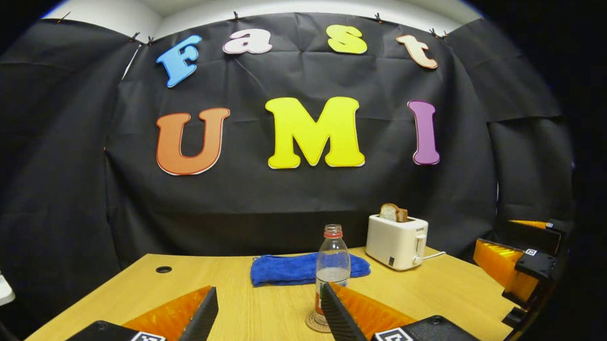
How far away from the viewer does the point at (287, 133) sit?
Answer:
750 mm
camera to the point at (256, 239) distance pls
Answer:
691 mm
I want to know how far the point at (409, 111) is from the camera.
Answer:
785 mm
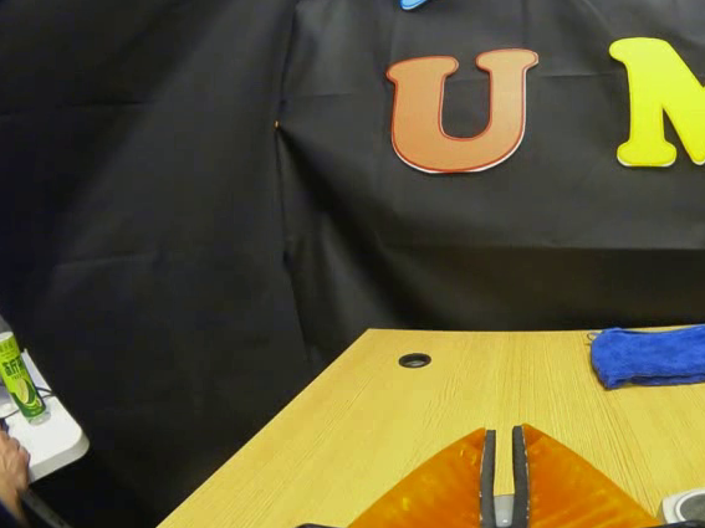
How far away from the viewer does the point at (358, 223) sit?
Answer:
836 mm
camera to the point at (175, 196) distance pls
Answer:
723 mm
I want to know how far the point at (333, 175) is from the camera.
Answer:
843 mm
